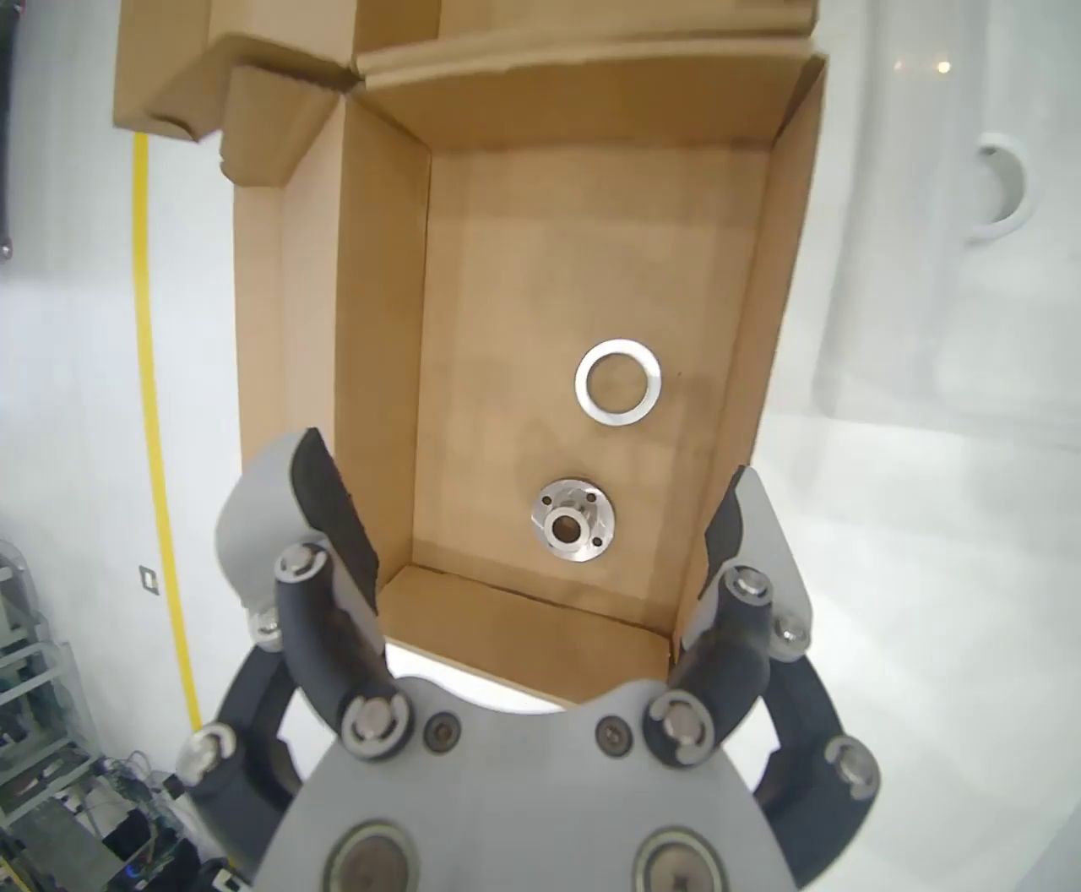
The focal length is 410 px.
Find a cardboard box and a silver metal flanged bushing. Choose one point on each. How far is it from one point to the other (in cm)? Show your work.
Cardboard box: pixel (475, 218), depth ≈ 25.6 cm
Silver metal flanged bushing: pixel (572, 512), depth ≈ 24.9 cm
Offset in the image plane ≈ 19.7 cm
Depth offset = 25.6 − 24.9 = 0.7 cm
Total distance = √(offset in the image plane² + depth offset²) = √(19.7² + 0.7²) = 19.7 cm
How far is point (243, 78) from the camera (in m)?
0.195
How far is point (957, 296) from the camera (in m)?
0.187
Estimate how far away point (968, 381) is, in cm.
19.2
